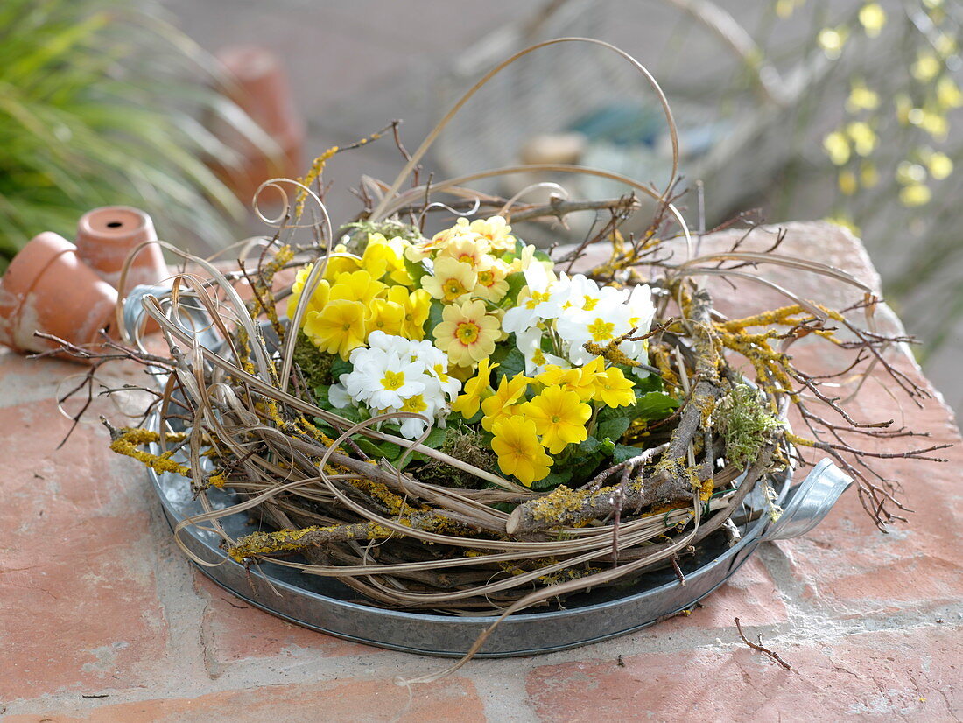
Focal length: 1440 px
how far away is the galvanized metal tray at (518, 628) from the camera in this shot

29.1in

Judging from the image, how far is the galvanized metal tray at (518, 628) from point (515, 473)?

3.1in

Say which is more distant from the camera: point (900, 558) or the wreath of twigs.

point (900, 558)

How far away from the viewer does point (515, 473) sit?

29.1in

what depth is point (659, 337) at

33.1in

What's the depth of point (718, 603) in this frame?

31.5in

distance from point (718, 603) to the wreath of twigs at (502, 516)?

6.1in

